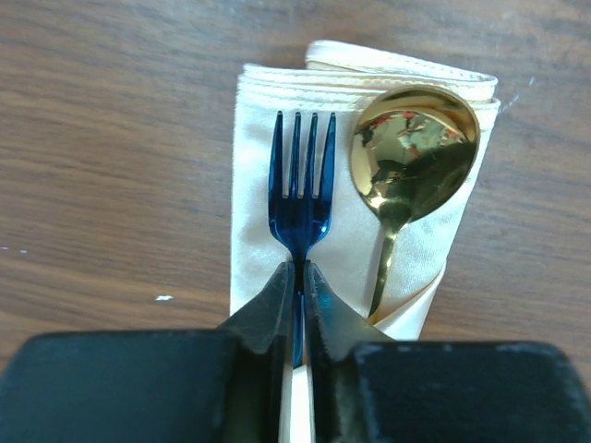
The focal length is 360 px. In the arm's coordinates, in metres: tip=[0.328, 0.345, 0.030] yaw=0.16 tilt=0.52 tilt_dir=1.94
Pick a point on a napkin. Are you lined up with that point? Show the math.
Napkin: at (343, 76)
Where the gripper would land: (299, 270)
Gap right in the picture ≈ 0.015 m
Gap up in the picture ≈ 0.075 m
Picture right, in the arm's axes = (cos(yaw), sin(yaw)) = (cos(0.16), sin(0.16)) = (0.987, 0.159)
Picture up, in the arm's axes = (-sin(yaw), cos(yaw)) = (-0.159, 0.987)
Move = gap right * picture right + gap up * picture up = 0.015 * (0.987, 0.159) + 0.075 * (-0.159, 0.987) = (0.003, 0.076) m
New position = tip + move = (0.328, 0.345) + (0.003, 0.076) = (0.331, 0.421) m
Length of the move = sqrt(0.003^2 + 0.076^2) = 0.076 m
Lined up (within 0.02 m)? 0.076 >= 0.02, so no
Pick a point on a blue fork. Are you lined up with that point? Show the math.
Blue fork: at (298, 217)
Where the gripper would land: (299, 270)
Gap right in the picture ≈ 0.001 m
Gap up in the picture ≈ 0.026 m
Picture right, in the arm's axes = (cos(yaw), sin(yaw)) = (cos(0.16), sin(0.16)) = (0.987, 0.159)
Picture up, in the arm's axes = (-sin(yaw), cos(yaw)) = (-0.159, 0.987)
Move = gap right * picture right + gap up * picture up = 0.001 * (0.987, 0.159) + 0.026 * (-0.159, 0.987) = (-0.003, 0.026) m
New position = tip + move = (0.328, 0.345) + (-0.003, 0.026) = (0.325, 0.371) m
Length of the move = sqrt((-0.003)^2 + 0.026^2) = 0.026 m
Lined up (within 0.02 m)? 0.026 >= 0.02, so no
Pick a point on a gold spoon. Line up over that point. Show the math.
Gold spoon: at (417, 134)
Where the gripper would land: (299, 270)
Gap right in the picture ≈ 0.040 m
Gap up in the picture ≈ 0.057 m
Picture right, in the arm's axes = (cos(yaw), sin(yaw)) = (cos(0.16), sin(0.16)) = (0.987, 0.159)
Picture up, in the arm's axes = (-sin(yaw), cos(yaw)) = (-0.159, 0.987)
Move = gap right * picture right + gap up * picture up = 0.040 * (0.987, 0.159) + 0.057 * (-0.159, 0.987) = (0.030, 0.063) m
New position = tip + move = (0.328, 0.345) + (0.030, 0.063) = (0.358, 0.408) m
Length of the move = sqrt(0.030^2 + 0.063^2) = 0.070 m
Lined up before the move (within 0.02 m)? 0.070 >= 0.02, so no
